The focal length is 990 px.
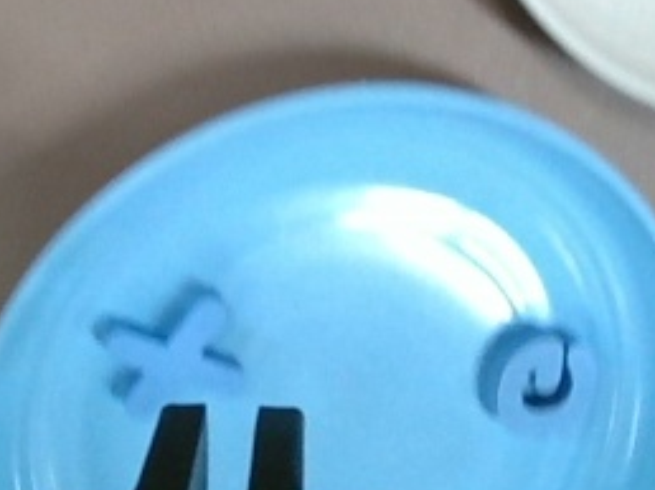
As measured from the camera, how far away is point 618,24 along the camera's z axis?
251 mm

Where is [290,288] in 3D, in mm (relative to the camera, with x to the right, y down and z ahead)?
(-10, 11, 259)

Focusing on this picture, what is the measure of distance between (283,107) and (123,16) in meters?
0.046

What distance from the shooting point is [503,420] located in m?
0.285

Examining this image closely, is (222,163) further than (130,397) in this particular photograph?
No

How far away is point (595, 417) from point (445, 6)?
0.126m

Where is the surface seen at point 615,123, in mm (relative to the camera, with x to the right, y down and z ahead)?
(80, -34, 275)

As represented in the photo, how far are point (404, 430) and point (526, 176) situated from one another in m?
0.081

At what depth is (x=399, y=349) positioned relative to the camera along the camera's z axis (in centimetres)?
27.4

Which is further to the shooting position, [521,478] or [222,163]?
[521,478]

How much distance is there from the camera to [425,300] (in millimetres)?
271

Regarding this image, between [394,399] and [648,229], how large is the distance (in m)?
0.082

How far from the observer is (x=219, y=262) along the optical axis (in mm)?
251

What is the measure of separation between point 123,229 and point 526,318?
11.6cm

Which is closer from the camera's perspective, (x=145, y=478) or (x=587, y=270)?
(x=145, y=478)

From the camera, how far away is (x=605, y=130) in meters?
0.275

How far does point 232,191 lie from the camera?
241 millimetres

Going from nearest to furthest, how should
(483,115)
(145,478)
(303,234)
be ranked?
(145,478) < (483,115) < (303,234)

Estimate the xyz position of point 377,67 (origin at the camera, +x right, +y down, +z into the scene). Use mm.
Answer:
(13, -46, 252)

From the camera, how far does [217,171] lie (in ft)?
0.771

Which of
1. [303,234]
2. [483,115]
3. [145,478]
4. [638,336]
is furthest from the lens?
[638,336]

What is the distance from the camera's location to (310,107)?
22.8 centimetres

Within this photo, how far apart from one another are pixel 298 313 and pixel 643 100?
0.112 meters
